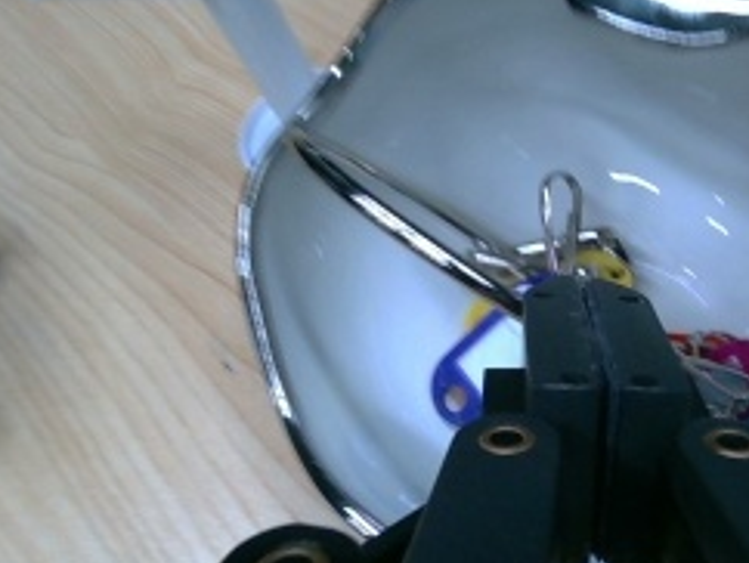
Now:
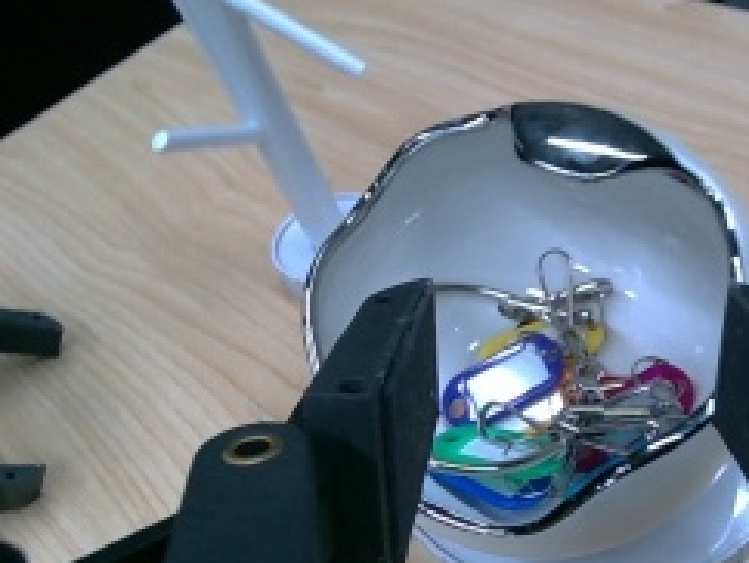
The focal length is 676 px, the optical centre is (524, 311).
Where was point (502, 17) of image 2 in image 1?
out of view
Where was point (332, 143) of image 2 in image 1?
[323, 3]
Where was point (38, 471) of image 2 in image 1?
out of view
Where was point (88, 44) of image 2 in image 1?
out of view
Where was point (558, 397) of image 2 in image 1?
hidden
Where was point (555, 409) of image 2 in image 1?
hidden
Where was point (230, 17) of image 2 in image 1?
out of view
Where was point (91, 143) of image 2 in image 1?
[34, 0]
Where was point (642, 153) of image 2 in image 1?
out of view
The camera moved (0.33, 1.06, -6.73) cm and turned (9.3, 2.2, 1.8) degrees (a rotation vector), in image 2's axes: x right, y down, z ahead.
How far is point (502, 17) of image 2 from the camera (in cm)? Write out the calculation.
Match in image 1: out of view, so can't triangulate
Depth ≈ 43.5 cm
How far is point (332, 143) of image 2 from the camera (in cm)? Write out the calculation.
Match in image 1: (323, 3)
Lens distortion: small
With the camera's turn undone = (323, 3) rotated by (-9.3, -2.2, -1.8) degrees = (299, 131)
Shift in x = 299 - 332 = -33 px
Pixels from centre = 299 - 524 = -225 px
Depth = (focal length · move right - pixels from centre · move ahead) / shift = (676 · 0.33 - (-225) · (-6.73)) / (-33) = (223.08 - 1514.25) / (-33) = -1291.17 / (-33) = 39.1 cm
